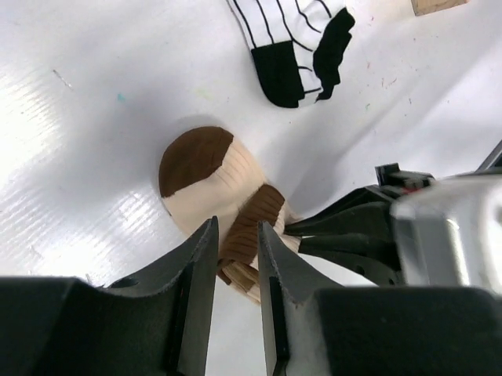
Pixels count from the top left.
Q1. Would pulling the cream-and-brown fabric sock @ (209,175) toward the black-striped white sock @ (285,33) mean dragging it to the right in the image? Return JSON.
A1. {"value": "yes"}

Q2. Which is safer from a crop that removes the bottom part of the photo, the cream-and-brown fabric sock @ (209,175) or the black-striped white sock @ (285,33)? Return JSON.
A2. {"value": "the black-striped white sock"}

